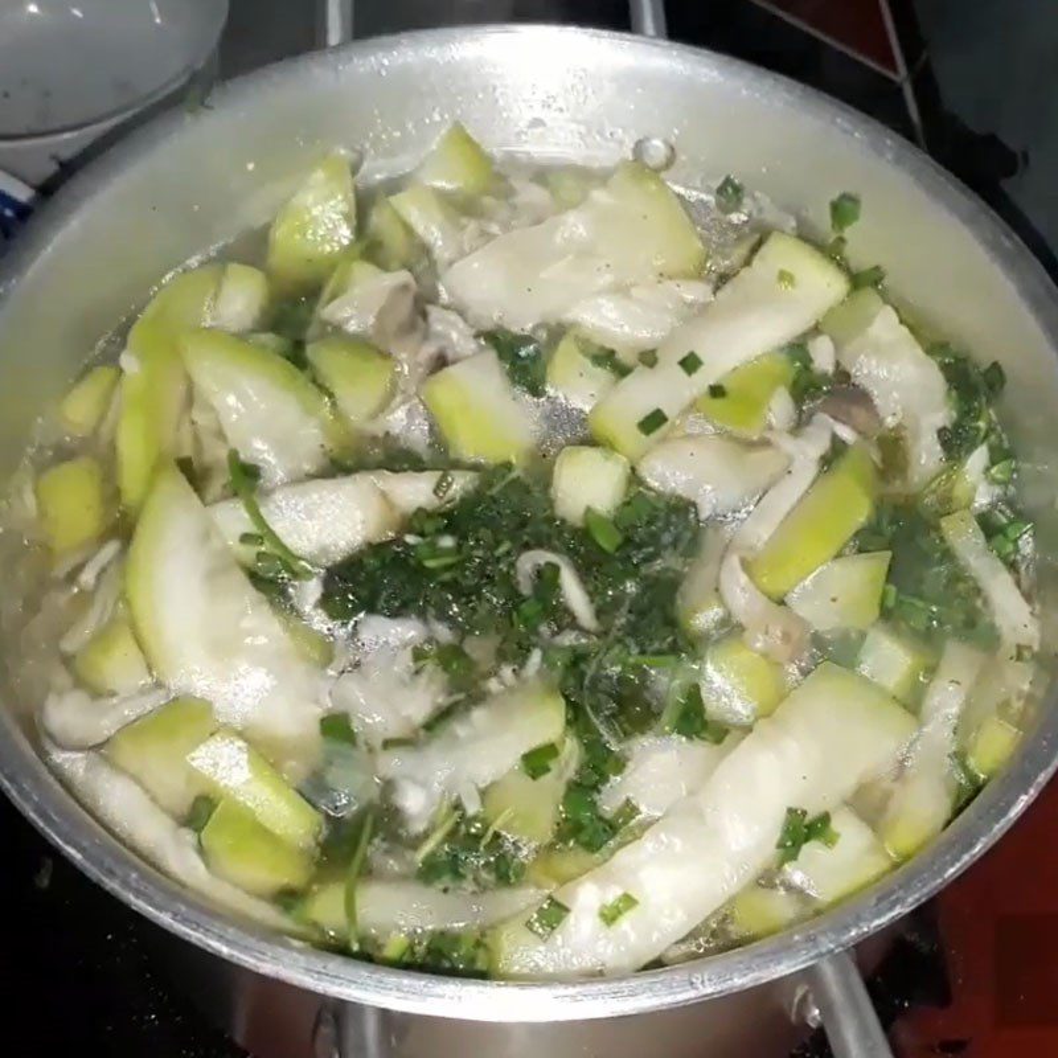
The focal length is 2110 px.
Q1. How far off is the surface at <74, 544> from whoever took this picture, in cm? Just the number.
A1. 52.5

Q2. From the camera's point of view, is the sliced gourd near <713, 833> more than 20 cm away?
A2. yes

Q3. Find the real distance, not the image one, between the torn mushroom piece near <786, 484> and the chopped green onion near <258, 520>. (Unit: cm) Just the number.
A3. 13.1

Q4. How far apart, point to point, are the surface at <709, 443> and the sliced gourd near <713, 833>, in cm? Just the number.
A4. 11.0

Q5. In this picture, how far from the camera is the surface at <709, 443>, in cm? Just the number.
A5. 53.2

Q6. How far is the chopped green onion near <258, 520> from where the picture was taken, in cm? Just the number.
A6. 50.4

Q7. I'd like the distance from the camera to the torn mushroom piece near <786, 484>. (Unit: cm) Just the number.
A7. 52.6

